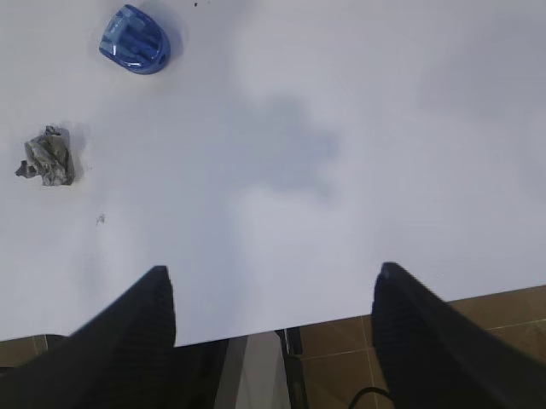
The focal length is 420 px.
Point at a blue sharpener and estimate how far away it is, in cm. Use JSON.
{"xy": [135, 38], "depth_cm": 26.6}
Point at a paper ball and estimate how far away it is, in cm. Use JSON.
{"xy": [49, 157], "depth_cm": 26.9}
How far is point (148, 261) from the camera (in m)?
0.290
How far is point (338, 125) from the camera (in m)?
0.280
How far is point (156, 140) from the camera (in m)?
0.284
